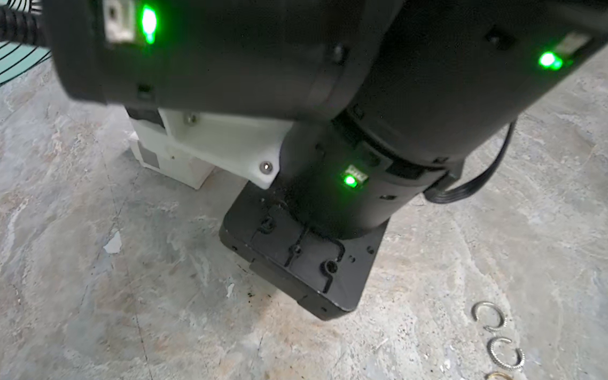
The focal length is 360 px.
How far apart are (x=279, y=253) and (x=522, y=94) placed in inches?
3.76

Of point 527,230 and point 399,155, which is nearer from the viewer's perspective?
point 399,155

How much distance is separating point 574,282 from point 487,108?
0.852 feet

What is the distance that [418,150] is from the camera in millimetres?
114

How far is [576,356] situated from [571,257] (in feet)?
0.256

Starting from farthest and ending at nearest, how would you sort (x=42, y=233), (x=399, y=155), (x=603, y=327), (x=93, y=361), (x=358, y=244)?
(x=42, y=233) > (x=603, y=327) > (x=93, y=361) > (x=358, y=244) > (x=399, y=155)

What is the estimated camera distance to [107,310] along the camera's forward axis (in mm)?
256

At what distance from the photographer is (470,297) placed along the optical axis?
0.276 meters

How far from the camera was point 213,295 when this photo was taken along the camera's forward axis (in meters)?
0.268

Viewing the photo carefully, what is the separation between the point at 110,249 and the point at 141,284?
47 millimetres

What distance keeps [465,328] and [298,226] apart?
0.570 ft

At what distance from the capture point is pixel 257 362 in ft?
0.782

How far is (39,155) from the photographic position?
0.359 m

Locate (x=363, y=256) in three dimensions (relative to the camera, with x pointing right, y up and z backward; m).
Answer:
(0.026, -0.028, -0.161)

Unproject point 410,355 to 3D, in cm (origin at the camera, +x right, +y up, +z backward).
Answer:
(7.1, -10.6, -24.7)

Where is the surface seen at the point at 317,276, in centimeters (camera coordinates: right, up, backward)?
(0.5, -3.4, -15.1)

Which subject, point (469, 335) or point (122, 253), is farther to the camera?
point (122, 253)

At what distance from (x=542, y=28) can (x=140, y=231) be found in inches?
11.86

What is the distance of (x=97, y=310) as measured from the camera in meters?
0.256

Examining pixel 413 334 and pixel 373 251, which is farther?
pixel 413 334

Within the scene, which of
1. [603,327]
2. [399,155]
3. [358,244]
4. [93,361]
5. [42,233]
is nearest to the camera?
[399,155]

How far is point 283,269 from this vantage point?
14.8 centimetres

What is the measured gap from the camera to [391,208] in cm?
14.1
